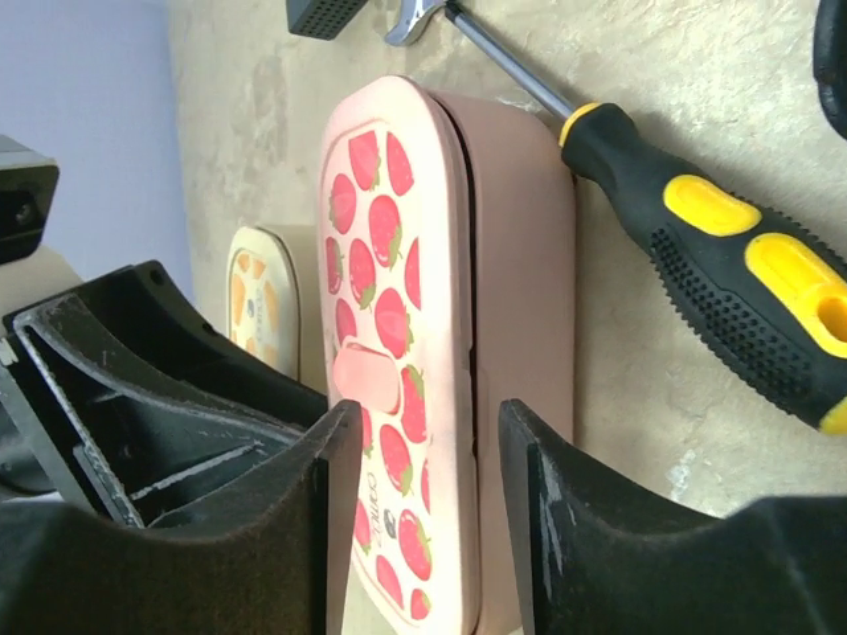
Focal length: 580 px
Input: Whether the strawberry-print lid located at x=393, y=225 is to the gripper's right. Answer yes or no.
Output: no
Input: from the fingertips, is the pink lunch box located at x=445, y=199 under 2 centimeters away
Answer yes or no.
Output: no
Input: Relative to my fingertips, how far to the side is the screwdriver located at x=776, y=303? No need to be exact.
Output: 6 centimeters right
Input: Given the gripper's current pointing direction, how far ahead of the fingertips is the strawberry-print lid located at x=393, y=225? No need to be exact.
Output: approximately 6 centimeters
